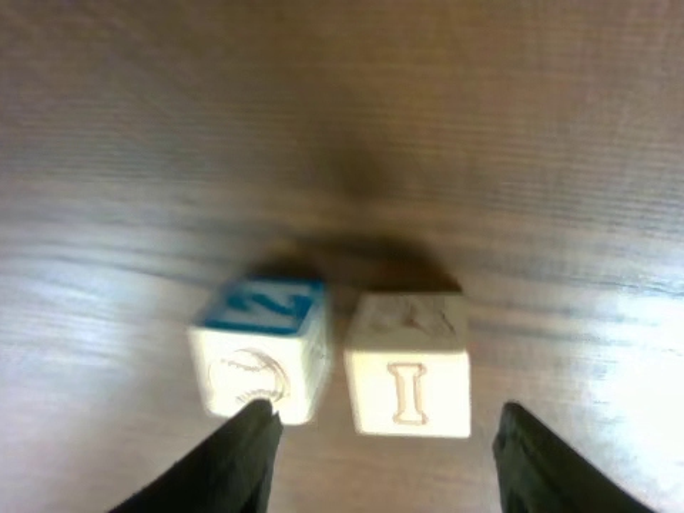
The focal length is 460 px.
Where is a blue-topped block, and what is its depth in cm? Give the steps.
Position in the image: (265, 305)
Edge pixels: (212, 303), (316, 309)
Span in pixels = √((316 - 212)² + (309 - 303)²) = 104 px
True span ≈ 3.0 cm
Distance from the camera = focal length · true span / span in pixels = 460 · 3.0 / 104 = 13.3 cm
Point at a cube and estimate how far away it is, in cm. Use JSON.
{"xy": [405, 354], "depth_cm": 11.8}
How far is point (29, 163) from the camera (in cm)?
14.5
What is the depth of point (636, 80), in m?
0.11
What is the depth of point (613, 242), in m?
0.13
